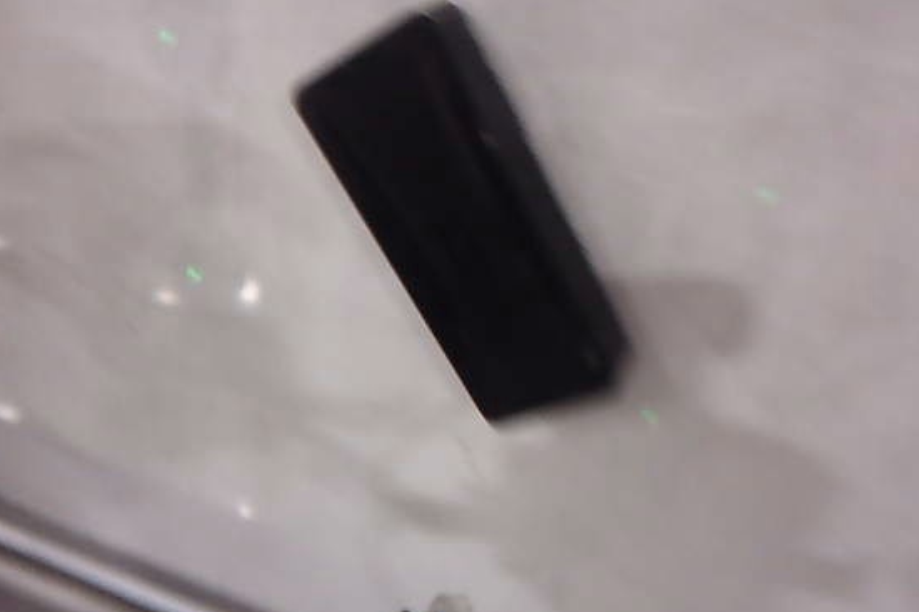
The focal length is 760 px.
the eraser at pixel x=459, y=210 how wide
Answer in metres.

0.057 m

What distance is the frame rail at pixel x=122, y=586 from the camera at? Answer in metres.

0.404 m

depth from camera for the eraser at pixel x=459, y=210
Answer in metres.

0.227 m

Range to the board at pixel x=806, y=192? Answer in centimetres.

20.6 cm

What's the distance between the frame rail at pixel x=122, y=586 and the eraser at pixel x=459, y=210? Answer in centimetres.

30.6 cm

